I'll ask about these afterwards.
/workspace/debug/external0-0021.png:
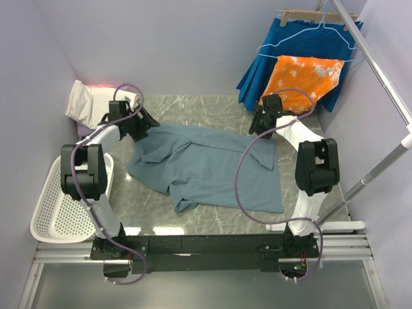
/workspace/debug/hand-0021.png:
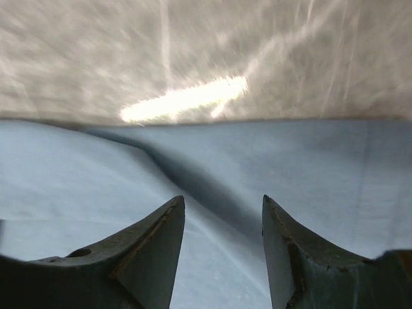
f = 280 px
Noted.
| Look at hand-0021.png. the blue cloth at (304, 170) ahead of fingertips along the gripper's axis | 4 cm |
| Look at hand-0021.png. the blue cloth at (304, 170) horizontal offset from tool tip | Right by 6 cm |
